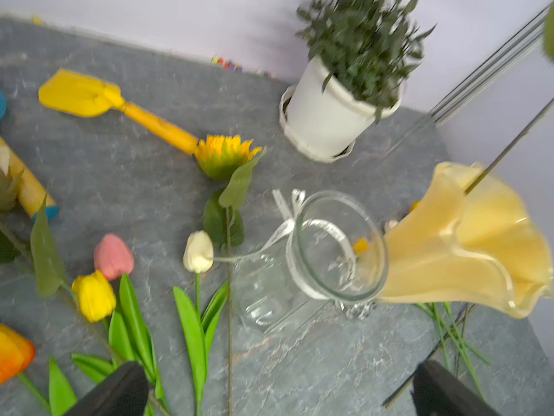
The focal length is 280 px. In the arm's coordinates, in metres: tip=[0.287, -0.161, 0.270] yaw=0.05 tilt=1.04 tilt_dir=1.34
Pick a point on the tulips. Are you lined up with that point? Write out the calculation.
Tulips: pixel (113, 255)
Spot straight below the gripper: (171, 383)
Error right in the picture ≈ -0.080 m
Error up in the picture ≈ 0.109 m
Picture right, in the arm's axes = (cos(yaw), sin(yaw)) = (cos(0.05), sin(0.05)) = (0.999, 0.050)
Picture up, in the arm's axes = (-sin(yaw), cos(yaw)) = (-0.050, 0.999)
Move = error right · picture right + error up · picture up = -0.080 · (0.999, 0.050) + 0.109 · (-0.050, 0.999) = (-0.085, 0.105) m
Goal = tip + move = (0.287, -0.161) + (-0.085, 0.105) = (0.202, -0.056) m
Distance to move = √((-0.085)² + 0.105²) = 0.135 m
Lined up (within 0.02 m)? 0.135 ≥ 0.02, so no
